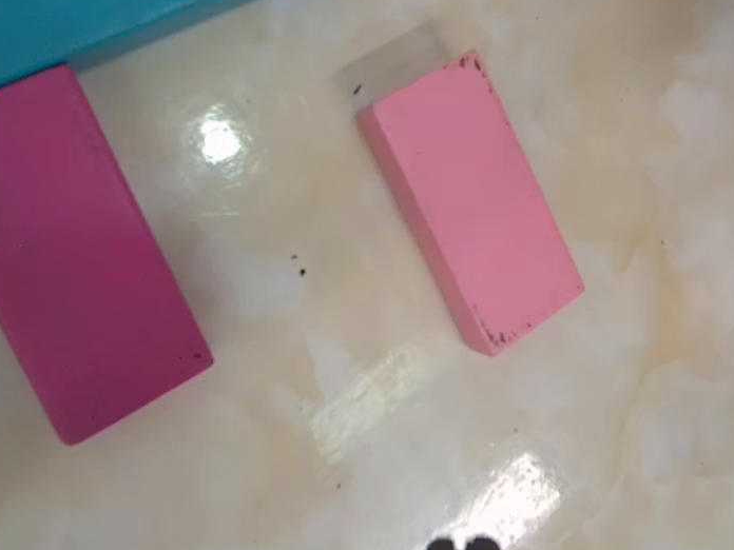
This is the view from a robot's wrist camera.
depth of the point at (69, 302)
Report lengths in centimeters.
14.0 cm

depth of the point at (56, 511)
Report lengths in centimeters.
15.6 cm

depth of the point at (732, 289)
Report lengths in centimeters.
19.3 cm

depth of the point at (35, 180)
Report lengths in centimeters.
13.7 cm

